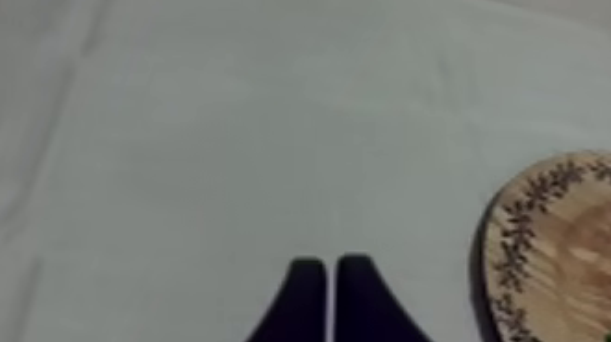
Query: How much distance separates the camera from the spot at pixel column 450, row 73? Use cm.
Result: 56.6 centimeters
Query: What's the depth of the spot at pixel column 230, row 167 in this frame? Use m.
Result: 0.422 meters
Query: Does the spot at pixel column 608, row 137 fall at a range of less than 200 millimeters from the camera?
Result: No
